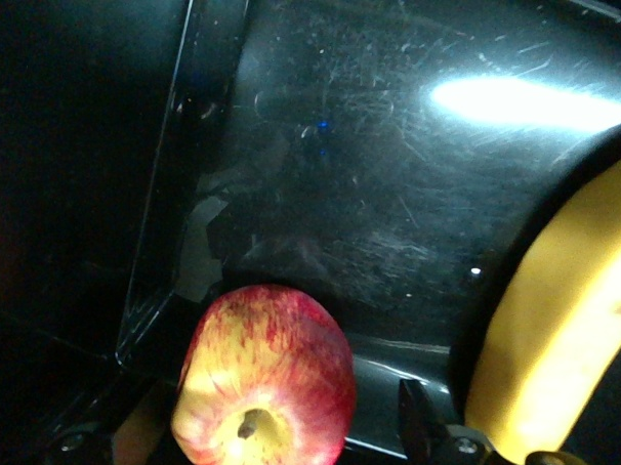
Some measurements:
lateral move to align with the apple at (260, 420): left 0.2in
